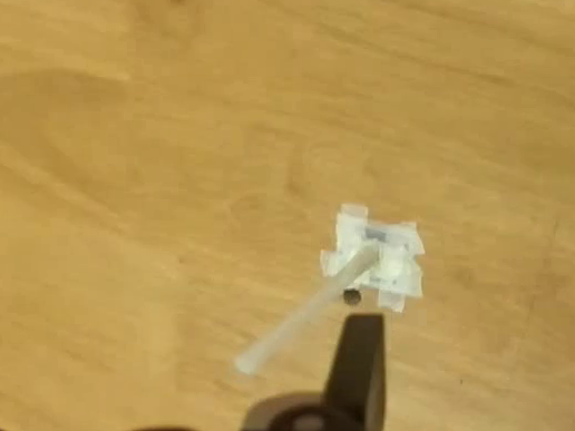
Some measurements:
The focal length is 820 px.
The distance from the camera to the spot at (442,247) is 34.8 centimetres.
The spot at (148,64) sits 38.7 centimetres from the camera.
The z-distance from the camera to the spot at (88,238) is 43.2 centimetres.
Comparing how far the spot at (47,57) and the spot at (430,273) are from the camera, the nearer is the spot at (430,273).
Seen from the camera, the spot at (176,177) lies at a depth of 39.9 centimetres.
The distance separating the spot at (442,247) and the spot at (29,195) is roughly 21.4 centimetres.
